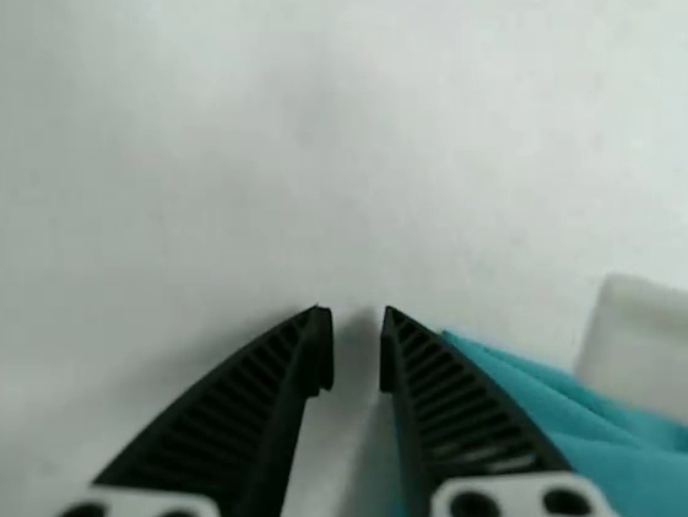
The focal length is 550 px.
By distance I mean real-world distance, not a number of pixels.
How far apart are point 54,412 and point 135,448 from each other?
0.054 m

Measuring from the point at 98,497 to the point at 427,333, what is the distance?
6.6 cm

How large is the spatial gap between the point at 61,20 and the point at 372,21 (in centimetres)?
6.9

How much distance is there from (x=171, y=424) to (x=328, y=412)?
1.93 inches

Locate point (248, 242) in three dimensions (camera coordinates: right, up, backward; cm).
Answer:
(-2.2, 0.4, -13.0)

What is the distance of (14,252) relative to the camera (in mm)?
127

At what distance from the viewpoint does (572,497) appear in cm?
7.6

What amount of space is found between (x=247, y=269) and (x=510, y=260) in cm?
6.3

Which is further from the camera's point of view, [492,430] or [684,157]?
[684,157]

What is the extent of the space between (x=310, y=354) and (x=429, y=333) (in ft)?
0.083

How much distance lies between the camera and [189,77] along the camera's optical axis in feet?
0.413

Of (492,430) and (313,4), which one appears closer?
(492,430)

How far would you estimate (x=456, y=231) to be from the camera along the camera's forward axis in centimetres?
13.3

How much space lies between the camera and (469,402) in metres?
0.097

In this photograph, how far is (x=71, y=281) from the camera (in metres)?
0.128

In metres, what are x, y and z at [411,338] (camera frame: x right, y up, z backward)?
(0.014, -0.017, -0.115)

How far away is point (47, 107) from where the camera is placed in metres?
0.125

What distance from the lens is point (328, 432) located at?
0.443ft

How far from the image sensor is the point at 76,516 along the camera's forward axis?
0.245 feet

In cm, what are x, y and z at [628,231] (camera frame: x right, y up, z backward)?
(7.0, 0.7, -13.5)

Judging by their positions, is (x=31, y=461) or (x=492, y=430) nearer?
(x=492, y=430)
